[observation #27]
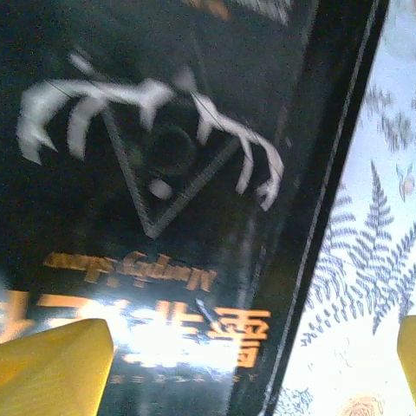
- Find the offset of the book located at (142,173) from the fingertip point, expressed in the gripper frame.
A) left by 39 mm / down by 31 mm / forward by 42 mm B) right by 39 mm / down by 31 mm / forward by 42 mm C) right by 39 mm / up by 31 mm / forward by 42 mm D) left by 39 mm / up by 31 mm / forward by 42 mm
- D) left by 39 mm / up by 31 mm / forward by 42 mm
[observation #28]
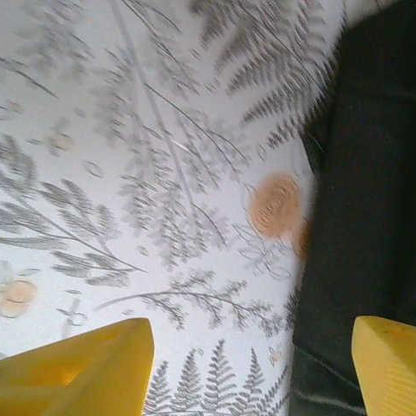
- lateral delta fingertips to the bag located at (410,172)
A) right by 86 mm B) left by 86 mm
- A) right by 86 mm
